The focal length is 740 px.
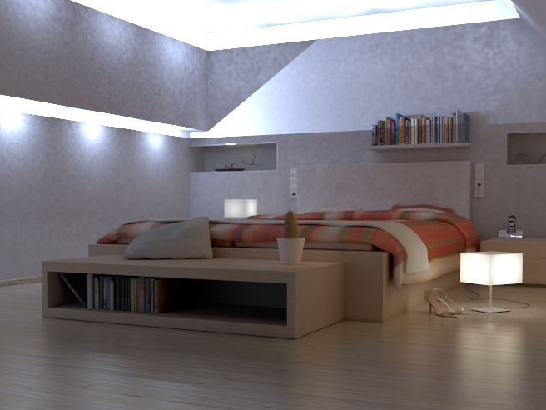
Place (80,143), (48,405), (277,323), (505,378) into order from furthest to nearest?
1. (80,143)
2. (277,323)
3. (505,378)
4. (48,405)

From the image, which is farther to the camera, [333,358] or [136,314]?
[136,314]

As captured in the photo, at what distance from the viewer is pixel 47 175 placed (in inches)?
233

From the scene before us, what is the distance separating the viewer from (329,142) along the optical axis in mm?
7169

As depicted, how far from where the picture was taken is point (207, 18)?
7131mm

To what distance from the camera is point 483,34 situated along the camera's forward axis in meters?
6.55

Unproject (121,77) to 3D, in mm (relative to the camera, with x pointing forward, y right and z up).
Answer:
(6430, -1307, 1096)

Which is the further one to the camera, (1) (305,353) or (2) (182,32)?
(2) (182,32)

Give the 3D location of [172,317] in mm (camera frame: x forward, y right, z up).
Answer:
(3603, -493, -550)

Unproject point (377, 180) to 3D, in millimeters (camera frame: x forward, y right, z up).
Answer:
(6855, 966, 225)

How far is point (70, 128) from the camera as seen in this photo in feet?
20.2

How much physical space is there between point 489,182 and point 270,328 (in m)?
3.77

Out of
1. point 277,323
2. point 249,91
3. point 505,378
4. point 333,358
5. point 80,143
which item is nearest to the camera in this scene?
point 505,378

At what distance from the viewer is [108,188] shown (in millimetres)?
6607

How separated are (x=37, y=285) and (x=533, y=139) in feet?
14.5

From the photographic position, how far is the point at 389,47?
6912 mm

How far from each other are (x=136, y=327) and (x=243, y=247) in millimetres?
894

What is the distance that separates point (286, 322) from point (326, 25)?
441 cm

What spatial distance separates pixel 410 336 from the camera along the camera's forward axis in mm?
3394

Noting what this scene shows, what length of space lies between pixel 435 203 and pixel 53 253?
131 inches

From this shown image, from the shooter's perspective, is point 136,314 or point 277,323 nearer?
point 277,323

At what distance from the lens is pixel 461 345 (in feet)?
10.4

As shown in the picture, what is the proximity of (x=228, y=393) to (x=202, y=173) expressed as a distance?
5.54m
